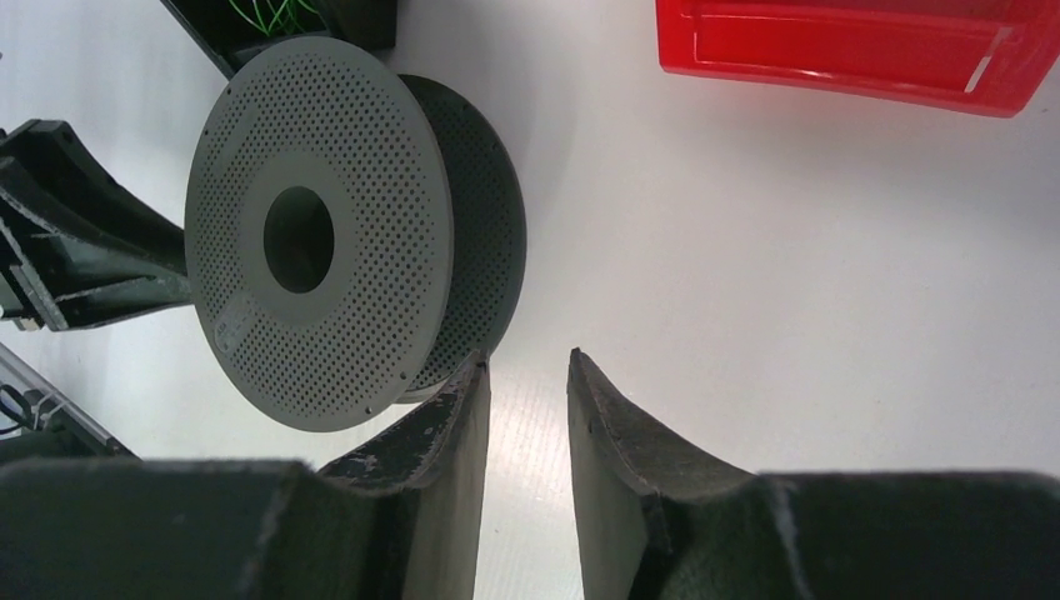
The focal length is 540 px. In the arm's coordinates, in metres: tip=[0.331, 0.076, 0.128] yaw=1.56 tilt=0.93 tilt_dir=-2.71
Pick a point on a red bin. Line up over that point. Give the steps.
Red bin: pixel (959, 55)
Spot straight below the gripper: (657, 317)
Gap right in the image ≈ 0.105 m
Gap up in the image ≈ 0.093 m
Image right, in the arm's axes = (cos(yaw), sin(yaw)) = (cos(1.56), sin(1.56)) = (0.011, 1.000)
Image up, in the arm's axes = (-sin(yaw), cos(yaw)) = (-1.000, 0.011)
Move = gap right × image right + gap up × image up = 0.105 × (0.011, 1.000) + 0.093 × (-1.000, 0.011) = (-0.092, 0.106) m
New position = tip + move = (0.331, 0.076) + (-0.092, 0.106) = (0.239, 0.182) m
Length of the move = √((-0.092)² + 0.106²) = 0.140 m
Lined up before the move (within 0.02 m)? 0.140 ≥ 0.02, so no
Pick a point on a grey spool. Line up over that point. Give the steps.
Grey spool: pixel (333, 231)
Spot straight below the gripper: (657, 317)
Gap right in the image ≈ -0.156 m
Gap up in the image ≈ 0.041 m
Image right, in the arm's axes = (cos(yaw), sin(yaw)) = (cos(1.56), sin(1.56)) = (0.011, 1.000)
Image up, in the arm's axes = (-sin(yaw), cos(yaw)) = (-1.000, 0.011)
Move = gap right × image right + gap up × image up = -0.156 × (0.011, 1.000) + 0.041 × (-1.000, 0.011) = (-0.043, -0.156) m
New position = tip + move = (0.331, 0.076) + (-0.043, -0.156) = (0.288, -0.080) m
Length of the move = √((-0.043)² + (-0.156)²) = 0.162 m
Lined up before the move (within 0.02 m)? 0.162 ≥ 0.02, so no
